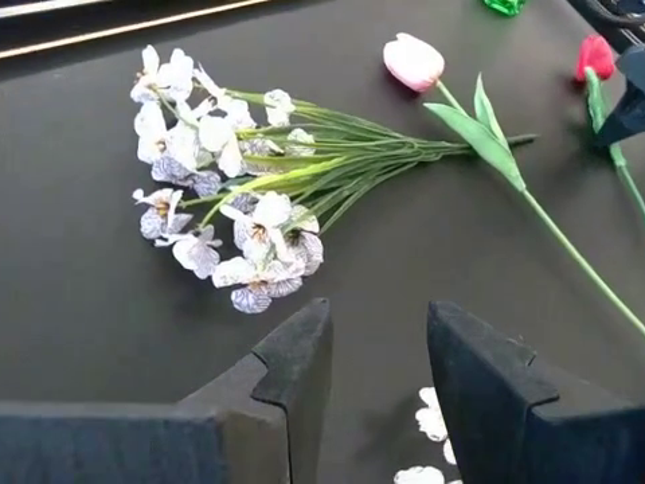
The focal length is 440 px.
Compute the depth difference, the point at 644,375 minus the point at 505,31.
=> Depth difference is -6 in.
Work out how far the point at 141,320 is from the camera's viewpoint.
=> It's roughly 8 in from the lens.
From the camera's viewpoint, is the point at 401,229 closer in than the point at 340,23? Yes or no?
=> yes
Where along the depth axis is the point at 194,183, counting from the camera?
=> Around 9 in.
